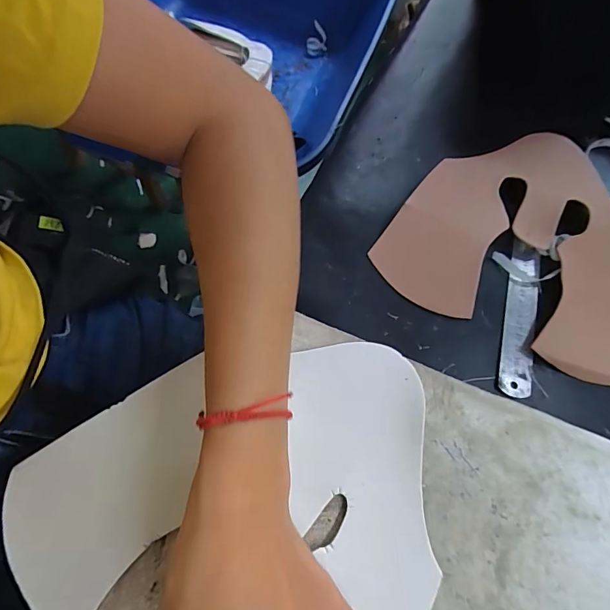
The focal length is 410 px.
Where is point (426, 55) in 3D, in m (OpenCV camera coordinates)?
(0.125, -0.256, 0.411)

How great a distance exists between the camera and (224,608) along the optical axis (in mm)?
160

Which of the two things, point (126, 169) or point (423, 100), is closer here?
point (423, 100)

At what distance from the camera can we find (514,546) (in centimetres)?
24.0

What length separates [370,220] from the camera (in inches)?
13.52

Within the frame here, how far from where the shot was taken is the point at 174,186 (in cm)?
110.1

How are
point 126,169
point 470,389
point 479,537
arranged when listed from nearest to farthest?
point 479,537, point 470,389, point 126,169

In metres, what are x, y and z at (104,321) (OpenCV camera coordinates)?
(-0.181, 0.014, 0.384)

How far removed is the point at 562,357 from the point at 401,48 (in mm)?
338

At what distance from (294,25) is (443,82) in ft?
1.940

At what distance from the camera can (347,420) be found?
0.251 metres

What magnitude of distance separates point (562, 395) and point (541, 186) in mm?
179

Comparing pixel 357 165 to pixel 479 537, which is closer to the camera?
pixel 479 537

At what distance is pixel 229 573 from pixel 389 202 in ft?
0.937

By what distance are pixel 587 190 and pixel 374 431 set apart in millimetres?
286

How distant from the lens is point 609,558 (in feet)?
0.787

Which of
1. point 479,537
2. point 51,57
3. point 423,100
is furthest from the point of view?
point 423,100

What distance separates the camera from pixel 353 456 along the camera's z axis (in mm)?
246

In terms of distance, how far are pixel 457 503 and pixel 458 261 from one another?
17.3 centimetres

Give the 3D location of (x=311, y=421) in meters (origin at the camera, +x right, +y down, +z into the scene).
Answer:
(0.005, 0.071, 0.251)

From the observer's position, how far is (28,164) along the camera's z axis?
1.148 metres

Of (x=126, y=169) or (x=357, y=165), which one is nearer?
(x=357, y=165)

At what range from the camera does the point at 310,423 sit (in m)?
0.251
